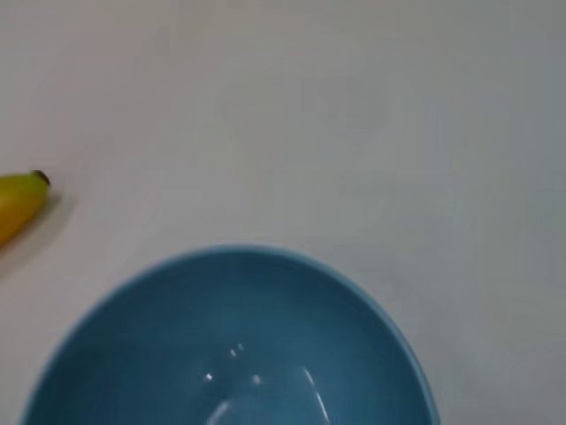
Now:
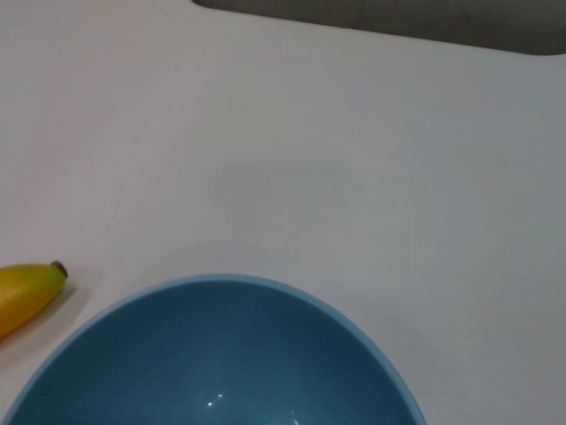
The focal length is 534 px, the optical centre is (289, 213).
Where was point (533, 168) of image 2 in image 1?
[531, 31]
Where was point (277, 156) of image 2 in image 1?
[257, 44]
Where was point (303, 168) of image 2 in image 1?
[285, 54]
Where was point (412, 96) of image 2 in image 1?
out of view
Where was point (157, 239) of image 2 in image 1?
[139, 141]
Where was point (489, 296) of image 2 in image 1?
[483, 168]
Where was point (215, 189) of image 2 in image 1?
[194, 85]
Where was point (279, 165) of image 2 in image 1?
[259, 53]
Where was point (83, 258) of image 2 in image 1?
[66, 166]
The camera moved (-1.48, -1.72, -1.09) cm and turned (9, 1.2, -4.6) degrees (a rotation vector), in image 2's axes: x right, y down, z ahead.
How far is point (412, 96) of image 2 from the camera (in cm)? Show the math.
Same point in image 1: out of view, so can't triangulate
Estimated depth ~ 43.2 cm
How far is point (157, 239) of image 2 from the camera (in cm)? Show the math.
Same point in image 1: (139, 141)
Lens distortion: small
Without the rotation = (139, 141) rotated by (-9, -1.2, 4.6) degrees = (131, 213)
Shift in x = 131 - 157 = -26 px
Pixels from centre = 131 - 289 = -158 px
Depth = (focal length * move right - pixels from centre * move ahead) / shift = (534 * (-1.48) - (-158) * (-1.09)) / (-26) = (-790.32 - 172.22) / (-26) = -962.54 / (-26) = 37.0 cm
